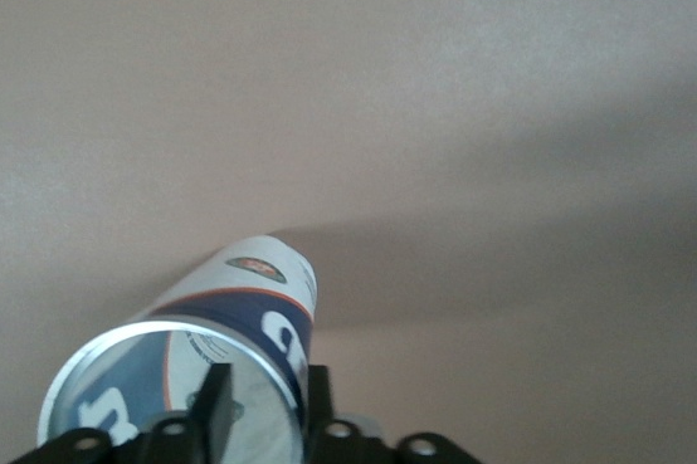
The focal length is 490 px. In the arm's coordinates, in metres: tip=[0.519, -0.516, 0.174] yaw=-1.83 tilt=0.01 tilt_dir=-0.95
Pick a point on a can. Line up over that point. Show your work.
Can: at (250, 297)
Going straight down, the gripper lands at: (272, 378)
Gap right in the picture: about -0.007 m
Gap up in the picture: about 0.034 m
Picture right, in the arm's axes = (cos(yaw), sin(yaw)) = (cos(-1.83), sin(-1.83)) = (-0.256, -0.967)
Picture up, in the arm's axes = (-sin(yaw), cos(yaw)) = (0.967, -0.256)
Move = gap right * picture right + gap up * picture up = -0.007 * (-0.256, -0.967) + 0.034 * (0.967, -0.256) = (0.035, -0.002) m
Goal = tip + move = (0.519, -0.516) + (0.035, -0.002) = (0.554, -0.518) m
Distance to move = sqrt(0.035^2 + (-0.002)^2) = 0.035 m
Lined up before moving (within 0.02 m)? 0.035 >= 0.02, so no
